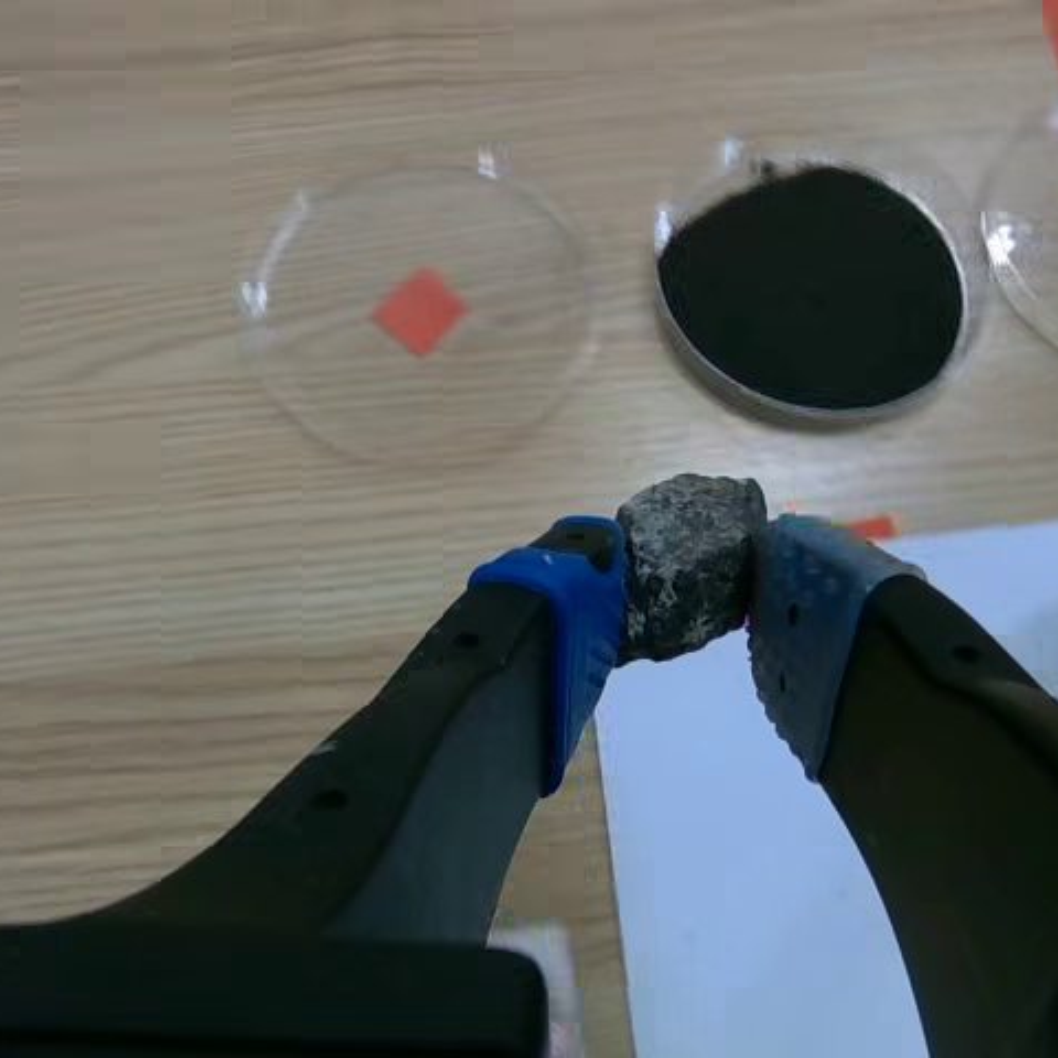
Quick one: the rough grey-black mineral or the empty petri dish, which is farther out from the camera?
empty petri dish
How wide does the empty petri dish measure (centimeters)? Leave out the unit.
9.0
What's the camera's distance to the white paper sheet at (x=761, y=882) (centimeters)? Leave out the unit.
18.9
